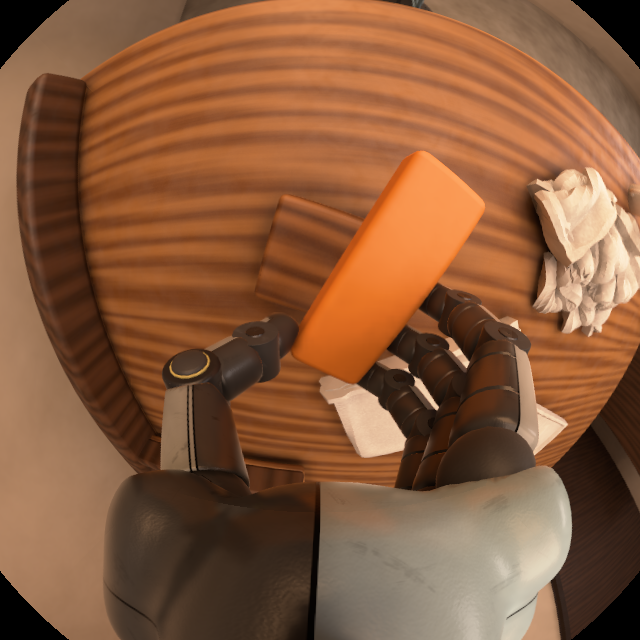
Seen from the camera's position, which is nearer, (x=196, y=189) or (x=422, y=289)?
(x=422, y=289)

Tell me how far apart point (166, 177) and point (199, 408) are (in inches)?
13.71

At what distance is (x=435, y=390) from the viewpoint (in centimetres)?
10.9

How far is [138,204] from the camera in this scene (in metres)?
0.28

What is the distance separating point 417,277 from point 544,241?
371 millimetres

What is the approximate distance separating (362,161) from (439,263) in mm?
214

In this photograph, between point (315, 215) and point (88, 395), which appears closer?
point (315, 215)

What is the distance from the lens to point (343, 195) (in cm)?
27.5

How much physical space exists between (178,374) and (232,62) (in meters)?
0.39

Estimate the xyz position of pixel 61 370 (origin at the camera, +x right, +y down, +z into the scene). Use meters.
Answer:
(-0.929, 0.181, 0.512)

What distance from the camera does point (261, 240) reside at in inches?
12.06

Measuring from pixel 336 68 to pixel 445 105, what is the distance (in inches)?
5.82

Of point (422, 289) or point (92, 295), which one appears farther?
point (92, 295)

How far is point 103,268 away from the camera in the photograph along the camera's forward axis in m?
0.33

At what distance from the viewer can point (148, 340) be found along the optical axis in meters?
0.40

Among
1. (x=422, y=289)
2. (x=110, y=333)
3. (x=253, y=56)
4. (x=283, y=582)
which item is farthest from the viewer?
(x=110, y=333)

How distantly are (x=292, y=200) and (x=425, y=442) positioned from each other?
24.4cm

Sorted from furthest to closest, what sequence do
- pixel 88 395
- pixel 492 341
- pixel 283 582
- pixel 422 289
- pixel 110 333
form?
1. pixel 110 333
2. pixel 88 395
3. pixel 422 289
4. pixel 492 341
5. pixel 283 582

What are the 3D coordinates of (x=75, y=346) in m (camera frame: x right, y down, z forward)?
(-0.459, 0.050, 0.295)

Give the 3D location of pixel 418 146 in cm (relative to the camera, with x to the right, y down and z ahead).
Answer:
(12.4, -21.8, 23.7)

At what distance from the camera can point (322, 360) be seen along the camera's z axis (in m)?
0.14

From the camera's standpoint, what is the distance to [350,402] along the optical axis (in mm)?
389

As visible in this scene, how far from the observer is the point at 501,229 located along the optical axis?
0.27 meters
